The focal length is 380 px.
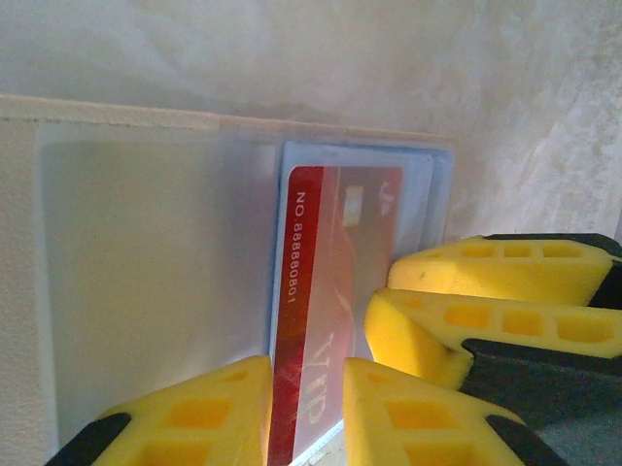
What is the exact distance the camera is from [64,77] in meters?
0.07

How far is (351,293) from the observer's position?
0.406ft

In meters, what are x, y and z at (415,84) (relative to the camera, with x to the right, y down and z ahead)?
(0.038, -0.051, 0.129)

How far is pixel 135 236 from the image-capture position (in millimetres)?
72

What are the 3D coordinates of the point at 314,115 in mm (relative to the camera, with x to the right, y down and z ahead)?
(3, -33, 103)

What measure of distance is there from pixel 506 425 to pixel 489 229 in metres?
0.16

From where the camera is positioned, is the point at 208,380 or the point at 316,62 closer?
the point at 208,380

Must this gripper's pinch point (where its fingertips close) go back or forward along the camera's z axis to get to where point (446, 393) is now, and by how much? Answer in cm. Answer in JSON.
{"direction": "back", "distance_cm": 2.3}

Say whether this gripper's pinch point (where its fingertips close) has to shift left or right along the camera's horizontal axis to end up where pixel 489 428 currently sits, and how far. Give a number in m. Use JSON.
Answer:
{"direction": "right", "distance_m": 0.028}

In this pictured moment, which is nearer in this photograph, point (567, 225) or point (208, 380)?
point (208, 380)

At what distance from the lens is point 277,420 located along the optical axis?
113mm

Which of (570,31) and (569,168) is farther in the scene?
(569,168)

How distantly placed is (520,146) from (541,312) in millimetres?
144

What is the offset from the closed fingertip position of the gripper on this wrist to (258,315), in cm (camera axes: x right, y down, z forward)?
(-1.3, -1.4, 0.3)

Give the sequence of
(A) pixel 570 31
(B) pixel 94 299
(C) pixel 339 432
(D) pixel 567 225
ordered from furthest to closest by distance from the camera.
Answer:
(D) pixel 567 225, (A) pixel 570 31, (C) pixel 339 432, (B) pixel 94 299

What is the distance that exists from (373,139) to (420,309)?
5.5cm

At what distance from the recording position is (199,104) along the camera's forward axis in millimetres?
81

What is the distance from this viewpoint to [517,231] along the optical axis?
0.23 metres

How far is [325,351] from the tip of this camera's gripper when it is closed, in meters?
0.03

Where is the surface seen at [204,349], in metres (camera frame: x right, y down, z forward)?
(-0.023, 0.026, 0.088)

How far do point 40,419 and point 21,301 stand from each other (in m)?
0.02

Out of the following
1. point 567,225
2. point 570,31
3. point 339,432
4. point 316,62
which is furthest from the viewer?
point 567,225

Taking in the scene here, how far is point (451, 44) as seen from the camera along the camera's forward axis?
0.14m

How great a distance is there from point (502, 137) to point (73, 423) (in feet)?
0.65

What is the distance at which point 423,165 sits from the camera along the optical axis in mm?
140

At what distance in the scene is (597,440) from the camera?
7.2 cm
